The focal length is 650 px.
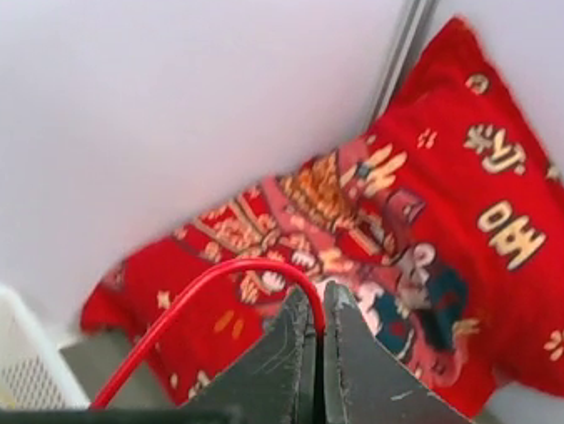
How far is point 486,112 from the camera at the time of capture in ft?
2.62

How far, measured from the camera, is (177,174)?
809 mm

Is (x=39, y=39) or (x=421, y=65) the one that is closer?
(x=39, y=39)

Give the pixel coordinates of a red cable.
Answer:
(247,264)

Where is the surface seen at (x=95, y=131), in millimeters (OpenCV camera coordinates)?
(-194, -85, 695)

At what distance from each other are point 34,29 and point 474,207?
19.82 inches

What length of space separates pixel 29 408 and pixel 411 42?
2.167 ft

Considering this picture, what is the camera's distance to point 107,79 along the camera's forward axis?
0.66 meters

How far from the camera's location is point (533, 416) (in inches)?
34.87

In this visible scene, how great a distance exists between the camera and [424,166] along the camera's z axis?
2.613 feet

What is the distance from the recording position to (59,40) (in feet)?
1.99

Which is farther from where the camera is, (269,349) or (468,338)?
(468,338)

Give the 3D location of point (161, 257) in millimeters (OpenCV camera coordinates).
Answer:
(-147, 56, 807)

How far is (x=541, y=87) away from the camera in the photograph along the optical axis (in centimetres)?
78.6

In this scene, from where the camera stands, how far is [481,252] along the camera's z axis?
0.75 m

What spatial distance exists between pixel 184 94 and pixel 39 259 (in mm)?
253

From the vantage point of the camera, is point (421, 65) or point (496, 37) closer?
point (496, 37)

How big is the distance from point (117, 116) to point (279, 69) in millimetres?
211
